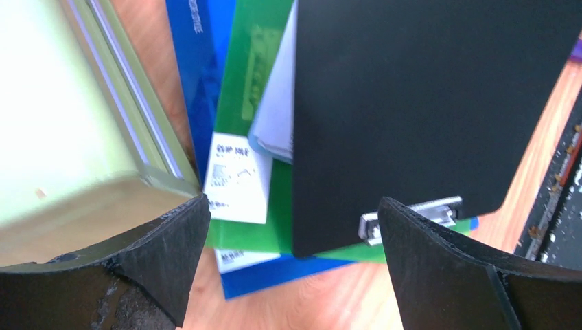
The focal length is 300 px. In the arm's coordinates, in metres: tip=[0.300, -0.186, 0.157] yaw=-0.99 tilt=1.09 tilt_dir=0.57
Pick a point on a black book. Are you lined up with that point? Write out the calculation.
Black book: at (427, 75)
Going straight down, the gripper lands at: (292, 210)
Gap right in the picture ≈ 0.084 m
Gap up in the picture ≈ 0.082 m
Picture right, in the arm's axes = (cos(yaw), sin(yaw)) = (cos(-0.99), sin(-0.99)) = (0.549, -0.836)
Picture up, in the arm's axes = (-sin(yaw), cos(yaw)) = (0.836, 0.549)
Move = gap right × picture right + gap up × picture up = 0.084 × (0.549, -0.836) + 0.082 × (0.836, 0.549) = (0.115, -0.025) m
Goal = tip + move = (0.300, -0.186) + (0.115, -0.025) = (0.415, -0.211) m
Length of the move = √(0.115² + (-0.025)²) = 0.118 m
Lined up (within 0.02 m)? 0.118 ≥ 0.02, so no
